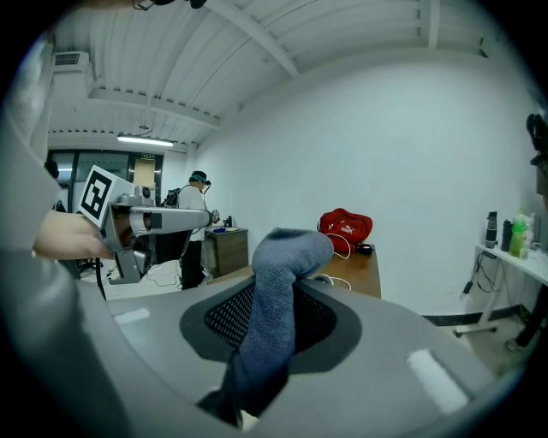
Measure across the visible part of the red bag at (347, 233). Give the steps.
True span ≈ 36.8 cm
Endpoints: (317, 224), (366, 239)
Apparent span = √((366 − 317)² + (239 − 224)²) = 51 px
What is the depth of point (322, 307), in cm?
6.3
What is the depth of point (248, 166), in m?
1.77
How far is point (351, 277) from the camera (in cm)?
48.3
